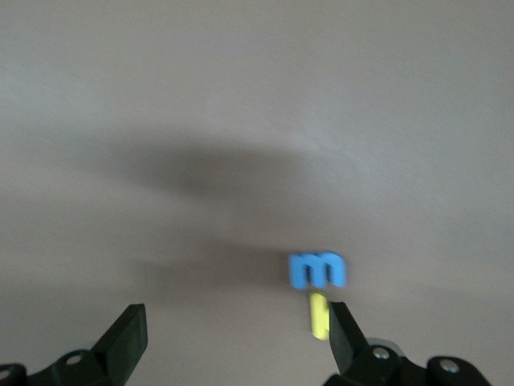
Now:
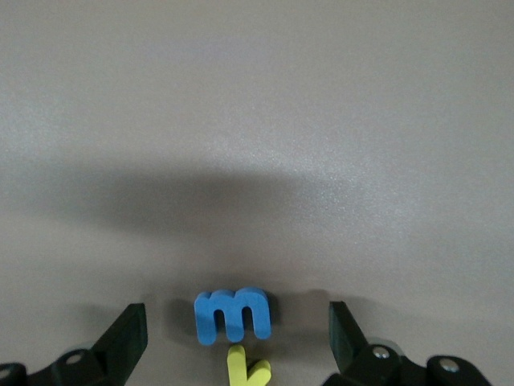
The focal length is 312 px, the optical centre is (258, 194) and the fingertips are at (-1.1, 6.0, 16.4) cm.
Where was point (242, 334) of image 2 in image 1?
[325, 282]
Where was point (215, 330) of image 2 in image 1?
[305, 279]
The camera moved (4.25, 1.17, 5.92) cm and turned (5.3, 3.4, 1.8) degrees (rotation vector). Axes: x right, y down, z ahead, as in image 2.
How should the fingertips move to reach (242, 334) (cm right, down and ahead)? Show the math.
Match in image 1: (325, 282)
Lens distortion: small
With the camera's turn undone = (325, 282) rotated by (-5.3, -3.4, -1.8) degrees = (311, 311)
Parallax in x = 311 − 242 = 69 px
Pixels from centre = 311 − 258 = 53 px
Depth = (focal length × move right − pixels from centre × move ahead) / parallax = (312 × 4.25 − 53 × 5.92) / 69 = (1326 − 313.76) / 69 = 1012.24 / 69 = 14.7 cm
Right of the camera = (x − centre x) × depth / focal length = (242 − 258) × 14.7 / 312 = -0.8 cm
Down from the camera = (y − centre y) × depth / focal length = (334 − 194) × 14.7 / 312 = 6.6 cm
Offset = (right, down, depth) − fingertips = (-0.8, 6.6, 14.7) − (-1.1, 6.0, 16.4) = (0.3, 0.6, -1.7) cm
Between the fingers? yes
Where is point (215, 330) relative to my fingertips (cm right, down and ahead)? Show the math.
Match in image 1: (305, 279)
Lens distortion: small
With the camera's turn undone = (305, 279) rotated by (-5.3, -3.4, -1.8) degrees = (290, 309)
Parallax in x = 290 − 215 = 75 px
Pixels from centre = 290 − 258 = 32 px
Depth = (focal length × move right − pixels from centre × move ahead) / parallax = (312 × 4.25 − 32 × 5.92) / 75 = (1326 − 189.44) / 75 = 1136.56 / 75 = 15.2 cm
Right of the camera = (x − centre x) × depth / focal length = (215 − 258) × 15.2 / 312 = -2.1 cm
Down from the camera = (y − centre y) × depth / focal length = (330 − 194) × 15.2 / 312 = 6.6 cm
Offset = (right, down, depth) − fingertips = (-2.1, 6.6, 15.2) − (-1.1, 6.0, 16.4) = (-1.0, 0.6, -1.2) cm
Between the fingers? yes
